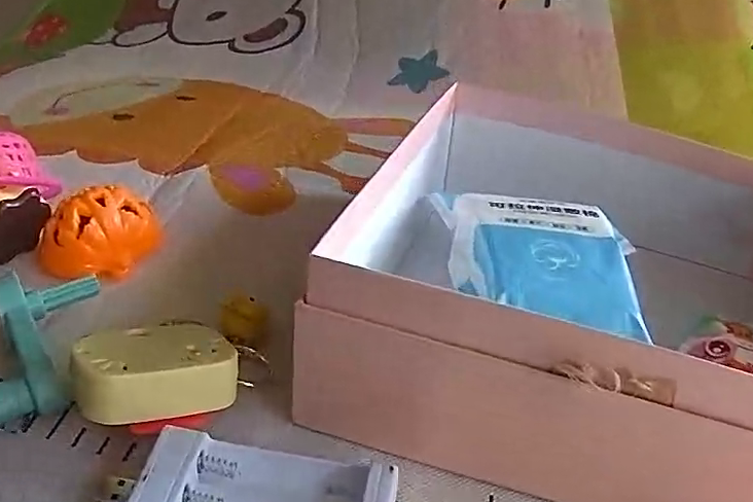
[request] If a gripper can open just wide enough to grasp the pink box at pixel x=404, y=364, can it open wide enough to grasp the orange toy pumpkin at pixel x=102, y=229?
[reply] yes
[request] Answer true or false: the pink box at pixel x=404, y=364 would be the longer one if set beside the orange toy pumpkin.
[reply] true
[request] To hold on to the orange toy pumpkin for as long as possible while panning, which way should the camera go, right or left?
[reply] left
